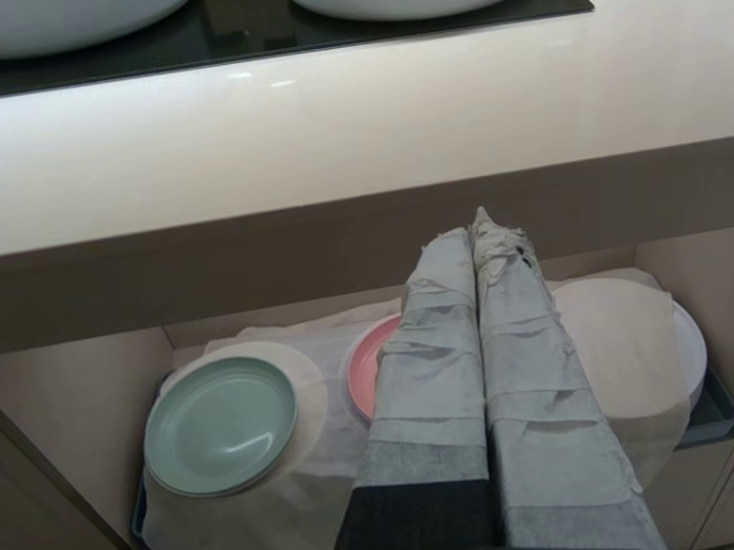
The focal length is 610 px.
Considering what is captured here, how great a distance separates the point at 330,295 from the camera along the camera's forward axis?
0.48m

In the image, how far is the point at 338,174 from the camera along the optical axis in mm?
442

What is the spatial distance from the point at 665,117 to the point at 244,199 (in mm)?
324

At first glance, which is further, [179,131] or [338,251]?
[179,131]

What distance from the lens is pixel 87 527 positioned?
0.67 m

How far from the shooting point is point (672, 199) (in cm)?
45.4

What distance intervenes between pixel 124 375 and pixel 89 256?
430 mm

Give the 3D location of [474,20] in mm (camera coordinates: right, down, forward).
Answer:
(115, -271, 628)

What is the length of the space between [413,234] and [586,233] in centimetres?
14.4

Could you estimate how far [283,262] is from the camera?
1.480 ft

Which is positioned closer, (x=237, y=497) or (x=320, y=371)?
(x=237, y=497)

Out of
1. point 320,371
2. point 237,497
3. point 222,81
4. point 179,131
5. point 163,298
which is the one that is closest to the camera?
point 163,298

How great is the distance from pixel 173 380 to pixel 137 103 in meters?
0.40

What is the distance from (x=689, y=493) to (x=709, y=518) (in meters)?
0.12

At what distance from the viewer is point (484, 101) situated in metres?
0.49

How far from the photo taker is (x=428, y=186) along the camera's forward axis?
0.42 meters

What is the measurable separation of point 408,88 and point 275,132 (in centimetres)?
12.4

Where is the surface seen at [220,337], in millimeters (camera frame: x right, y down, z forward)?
(-236, 102, 999)

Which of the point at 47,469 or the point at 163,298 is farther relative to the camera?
the point at 47,469

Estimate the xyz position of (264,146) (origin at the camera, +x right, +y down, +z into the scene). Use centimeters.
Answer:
(-8.0, -10.2, 48.6)

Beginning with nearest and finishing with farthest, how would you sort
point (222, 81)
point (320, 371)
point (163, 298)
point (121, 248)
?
point (121, 248), point (163, 298), point (222, 81), point (320, 371)

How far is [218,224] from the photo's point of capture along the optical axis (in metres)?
0.42

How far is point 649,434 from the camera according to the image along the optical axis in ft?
2.37
